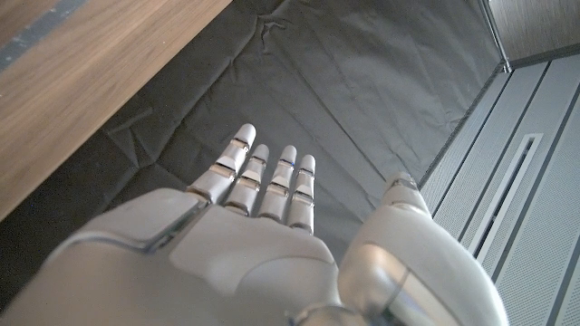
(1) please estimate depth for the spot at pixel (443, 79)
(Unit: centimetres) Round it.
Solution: 79 cm.
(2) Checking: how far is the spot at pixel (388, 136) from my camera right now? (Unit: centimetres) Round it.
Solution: 71 cm.
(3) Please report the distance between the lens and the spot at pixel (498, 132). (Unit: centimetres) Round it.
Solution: 113 cm.
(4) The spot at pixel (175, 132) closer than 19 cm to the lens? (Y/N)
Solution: N.
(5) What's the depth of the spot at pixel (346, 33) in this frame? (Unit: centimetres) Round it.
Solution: 59 cm.
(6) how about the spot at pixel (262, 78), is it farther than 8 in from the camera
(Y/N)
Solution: Y.
